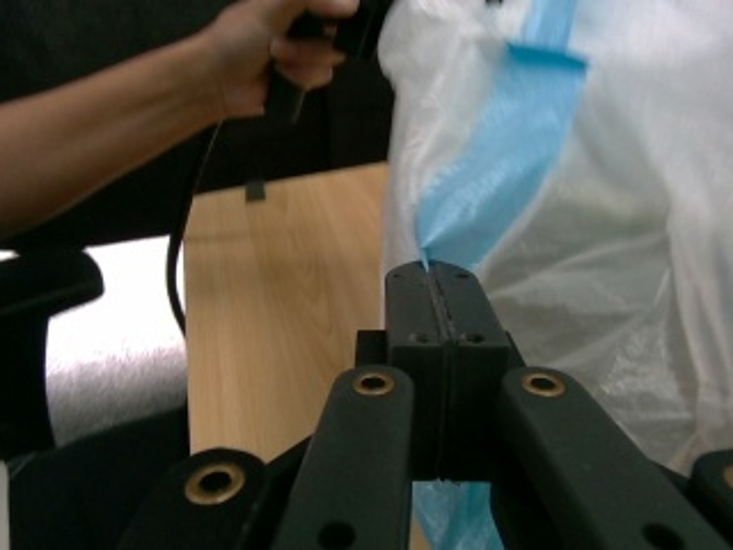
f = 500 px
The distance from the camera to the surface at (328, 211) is 0.510 m.
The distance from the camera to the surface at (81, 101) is 0.317 m.
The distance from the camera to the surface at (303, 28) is 0.307 m.
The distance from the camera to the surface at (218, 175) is 1.249 m.
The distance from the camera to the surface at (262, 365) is 0.344 m.
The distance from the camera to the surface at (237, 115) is 0.337 m.
